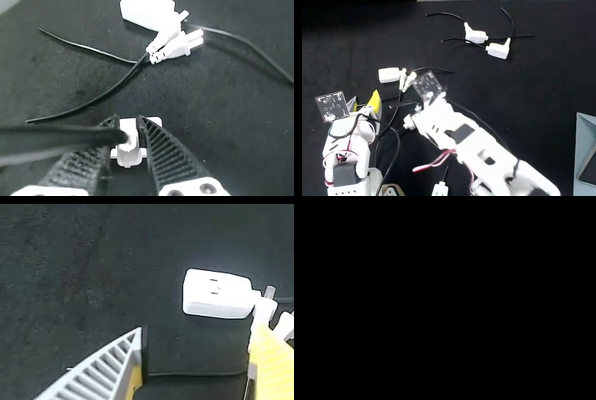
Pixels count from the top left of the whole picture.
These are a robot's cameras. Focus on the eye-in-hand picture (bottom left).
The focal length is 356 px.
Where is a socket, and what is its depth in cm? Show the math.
Pixel: (217, 295)
Edges: (183, 290), (256, 299)
Span in pixels = sqrt((256 - 183)^2 + (299 - 290)^2) = 74 px
Physical span: about 5.3 cm
Distance from the camera = focal length * physical span / span in pixels = 356 * 5.3 / 74 = 25.5 cm
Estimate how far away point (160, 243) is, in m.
0.299
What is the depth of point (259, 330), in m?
0.123
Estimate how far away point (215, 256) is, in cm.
29.8
